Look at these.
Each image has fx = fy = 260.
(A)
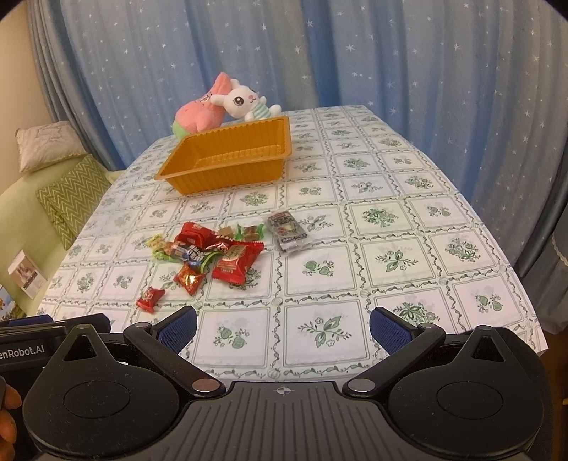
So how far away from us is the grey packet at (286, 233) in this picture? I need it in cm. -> Approximately 36.0 centimetres
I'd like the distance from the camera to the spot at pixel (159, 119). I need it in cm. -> Approximately 107.8 centimetres
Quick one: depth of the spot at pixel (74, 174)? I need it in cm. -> Approximately 105.4 centimetres
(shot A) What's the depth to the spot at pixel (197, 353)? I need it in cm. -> Approximately 26.7 centimetres
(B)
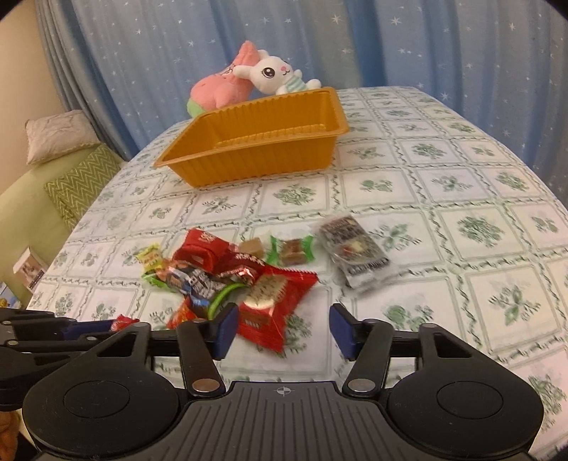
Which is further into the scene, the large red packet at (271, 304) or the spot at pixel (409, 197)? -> The spot at pixel (409, 197)
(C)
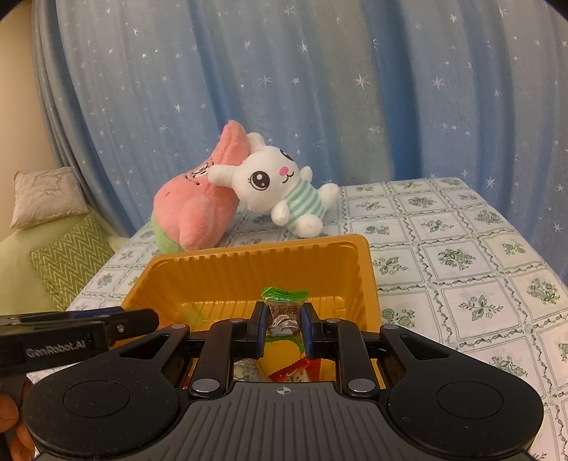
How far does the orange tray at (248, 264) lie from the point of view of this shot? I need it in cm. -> Approximately 29.8 centimetres
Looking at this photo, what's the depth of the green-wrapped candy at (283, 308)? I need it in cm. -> Approximately 13.7 centimetres
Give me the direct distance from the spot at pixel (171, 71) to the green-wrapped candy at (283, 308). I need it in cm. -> Approximately 82.5 centimetres
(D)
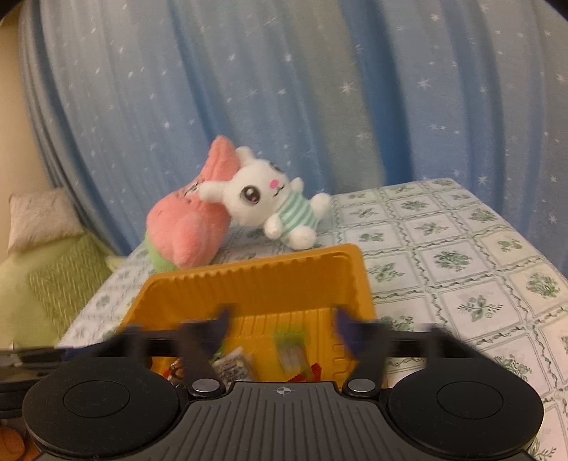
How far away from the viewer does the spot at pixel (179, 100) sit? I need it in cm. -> Approximately 66.8 centimetres
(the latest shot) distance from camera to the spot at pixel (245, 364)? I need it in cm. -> Approximately 23.6 centimetres
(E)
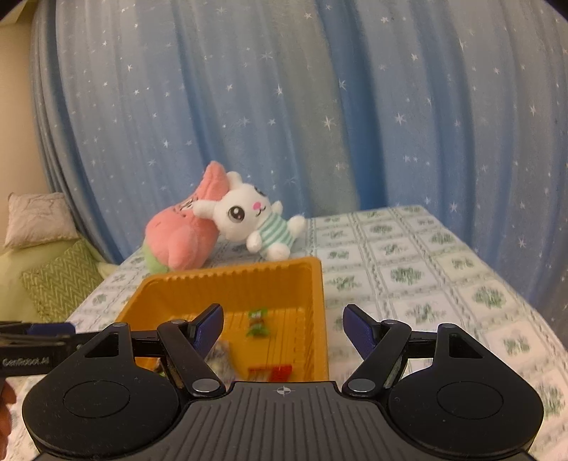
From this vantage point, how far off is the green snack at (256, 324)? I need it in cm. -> Approximately 32.5 centimetres
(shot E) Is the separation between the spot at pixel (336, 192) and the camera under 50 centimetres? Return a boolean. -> False
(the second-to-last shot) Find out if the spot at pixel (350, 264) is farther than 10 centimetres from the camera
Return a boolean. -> True
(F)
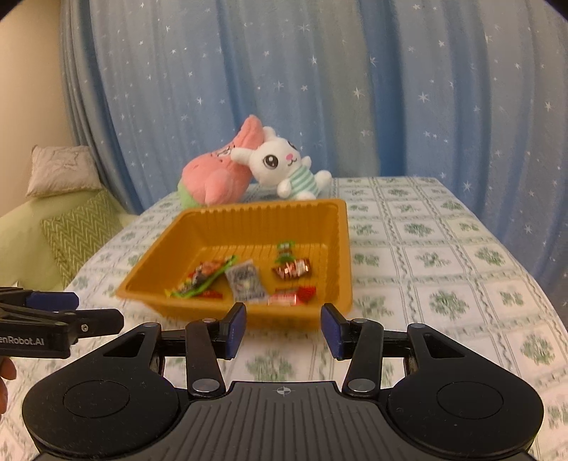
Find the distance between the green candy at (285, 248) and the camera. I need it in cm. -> Approximately 38.7 centimetres
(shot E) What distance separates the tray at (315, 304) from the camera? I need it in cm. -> Approximately 26.8 centimetres
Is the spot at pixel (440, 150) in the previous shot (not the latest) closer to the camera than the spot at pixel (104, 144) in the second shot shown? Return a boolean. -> True
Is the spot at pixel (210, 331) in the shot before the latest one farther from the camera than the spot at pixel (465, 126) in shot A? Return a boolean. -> False
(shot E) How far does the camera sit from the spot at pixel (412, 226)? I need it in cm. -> Approximately 50.4 centimetres
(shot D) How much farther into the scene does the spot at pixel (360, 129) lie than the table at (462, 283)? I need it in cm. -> Approximately 22.9 centimetres
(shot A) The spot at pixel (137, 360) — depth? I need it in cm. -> Approximately 7.3 centimetres
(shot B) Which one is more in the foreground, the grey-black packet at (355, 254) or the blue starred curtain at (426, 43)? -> The grey-black packet
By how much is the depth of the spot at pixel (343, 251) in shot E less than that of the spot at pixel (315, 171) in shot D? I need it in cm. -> 19.5 centimetres
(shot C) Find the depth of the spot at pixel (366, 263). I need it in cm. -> Approximately 23.5 centimetres
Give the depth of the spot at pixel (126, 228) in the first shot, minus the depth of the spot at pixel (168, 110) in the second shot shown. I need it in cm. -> -54.0 centimetres
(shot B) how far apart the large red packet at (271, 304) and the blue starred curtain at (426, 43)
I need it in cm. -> Approximately 85.5 centimetres
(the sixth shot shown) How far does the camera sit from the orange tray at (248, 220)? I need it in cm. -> Approximately 41.4 centimetres
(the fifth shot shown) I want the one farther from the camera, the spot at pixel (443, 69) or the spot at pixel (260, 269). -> The spot at pixel (443, 69)
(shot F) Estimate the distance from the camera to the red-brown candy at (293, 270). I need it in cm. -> Approximately 34.8 centimetres
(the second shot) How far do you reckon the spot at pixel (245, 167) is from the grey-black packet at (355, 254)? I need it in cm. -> Approximately 21.1 centimetres
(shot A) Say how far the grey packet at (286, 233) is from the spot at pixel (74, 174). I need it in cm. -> Approximately 135.7 centimetres
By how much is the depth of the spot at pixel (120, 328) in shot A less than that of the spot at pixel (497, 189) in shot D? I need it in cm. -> 22.0 centimetres
